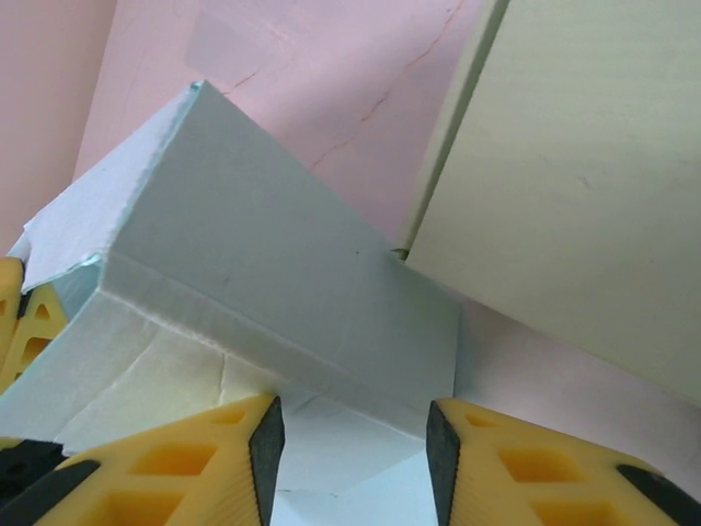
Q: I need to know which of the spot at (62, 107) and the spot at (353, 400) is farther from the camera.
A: spot at (62, 107)
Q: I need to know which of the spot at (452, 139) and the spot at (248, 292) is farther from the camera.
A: spot at (452, 139)
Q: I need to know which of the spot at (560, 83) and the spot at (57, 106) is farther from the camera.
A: spot at (57, 106)
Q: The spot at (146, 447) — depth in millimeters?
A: 68
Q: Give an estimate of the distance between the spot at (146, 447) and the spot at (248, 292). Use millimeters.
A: 31
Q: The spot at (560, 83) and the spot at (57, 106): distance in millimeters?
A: 742
